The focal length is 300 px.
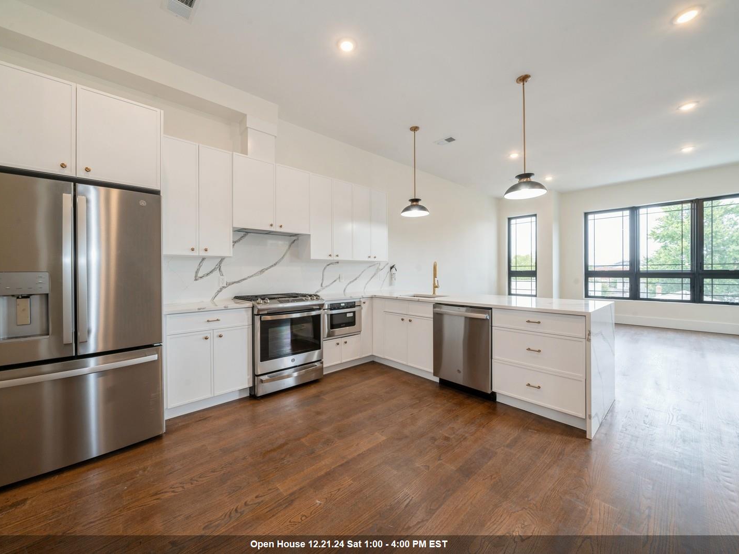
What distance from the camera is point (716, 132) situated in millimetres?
4408

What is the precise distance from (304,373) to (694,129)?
5.90m

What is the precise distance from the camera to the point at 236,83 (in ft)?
9.86

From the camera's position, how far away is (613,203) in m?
7.08

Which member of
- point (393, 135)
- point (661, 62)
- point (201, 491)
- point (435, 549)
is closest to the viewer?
point (435, 549)

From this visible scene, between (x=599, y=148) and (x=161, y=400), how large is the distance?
6406 millimetres

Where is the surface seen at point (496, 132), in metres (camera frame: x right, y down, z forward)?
(1.68, -1.95, 4.20)

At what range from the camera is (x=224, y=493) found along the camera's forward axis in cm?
168

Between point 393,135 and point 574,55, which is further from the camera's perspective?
point 393,135

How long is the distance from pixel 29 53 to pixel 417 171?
494cm

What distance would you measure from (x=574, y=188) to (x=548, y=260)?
5.78ft

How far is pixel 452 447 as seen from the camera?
2212 mm

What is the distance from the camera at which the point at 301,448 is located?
2.12 metres

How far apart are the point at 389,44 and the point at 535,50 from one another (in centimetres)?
124

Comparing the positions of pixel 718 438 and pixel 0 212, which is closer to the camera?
pixel 0 212

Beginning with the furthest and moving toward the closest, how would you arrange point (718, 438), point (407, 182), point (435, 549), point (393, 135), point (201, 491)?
point (407, 182) > point (393, 135) > point (718, 438) > point (201, 491) > point (435, 549)

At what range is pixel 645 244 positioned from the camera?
22.6 ft

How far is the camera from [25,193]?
1.66 metres

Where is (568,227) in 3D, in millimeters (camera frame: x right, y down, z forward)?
(4746, -1199, 7612)

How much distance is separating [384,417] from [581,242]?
714 centimetres

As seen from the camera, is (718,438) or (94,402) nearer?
(94,402)

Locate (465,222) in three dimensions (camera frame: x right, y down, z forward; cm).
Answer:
(211, -122, 694)

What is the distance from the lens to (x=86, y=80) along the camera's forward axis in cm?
246
